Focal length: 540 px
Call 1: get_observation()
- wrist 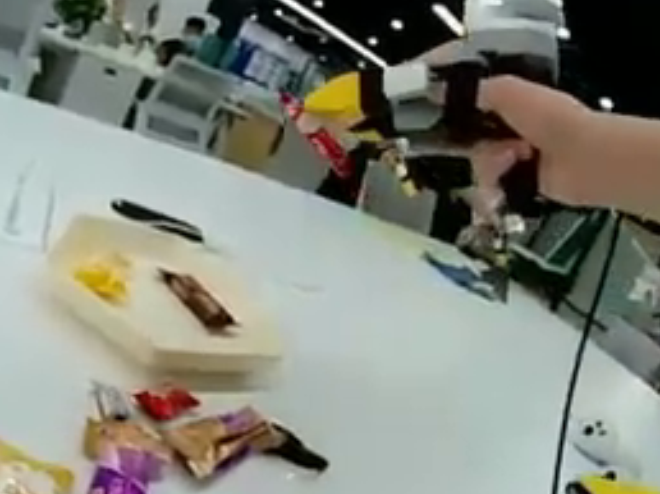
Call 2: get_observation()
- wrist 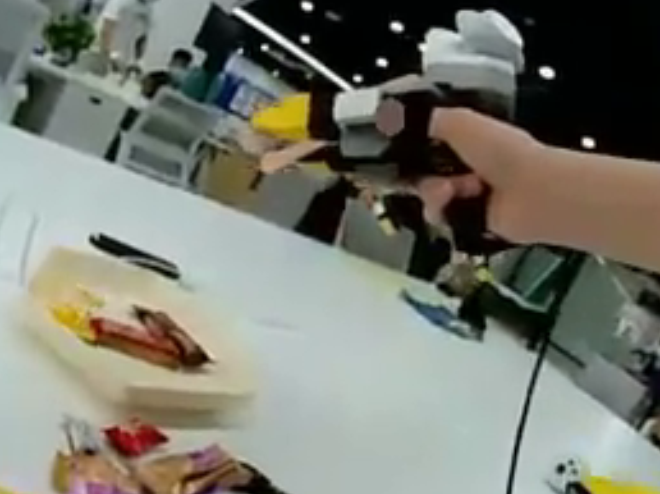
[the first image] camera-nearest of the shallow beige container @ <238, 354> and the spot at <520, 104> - the spot at <520, 104>
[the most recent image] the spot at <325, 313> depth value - 88.3 cm
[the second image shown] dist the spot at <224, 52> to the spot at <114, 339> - 385.3 cm
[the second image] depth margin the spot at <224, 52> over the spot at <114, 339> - 347.3 cm
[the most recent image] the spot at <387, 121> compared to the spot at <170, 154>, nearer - the spot at <387, 121>
